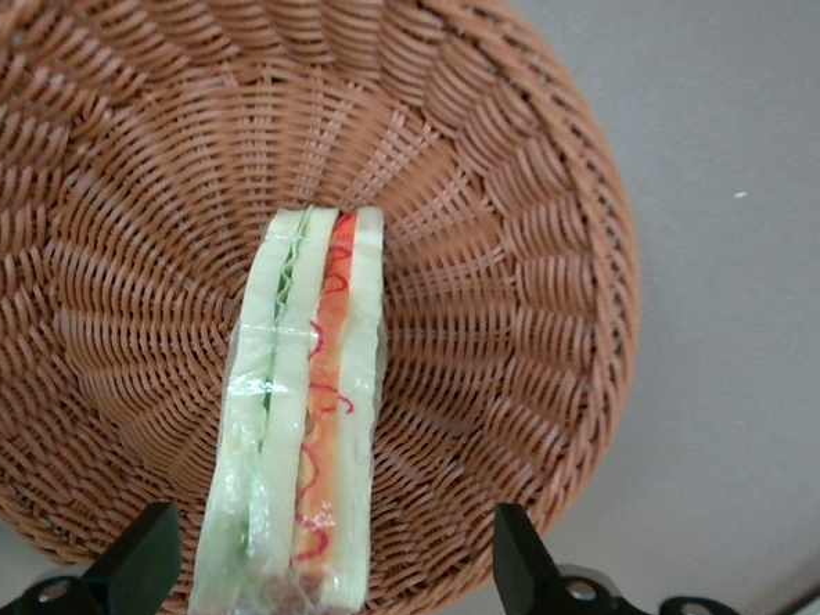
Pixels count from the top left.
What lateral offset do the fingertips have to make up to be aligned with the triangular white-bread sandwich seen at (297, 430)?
left 1.3 cm
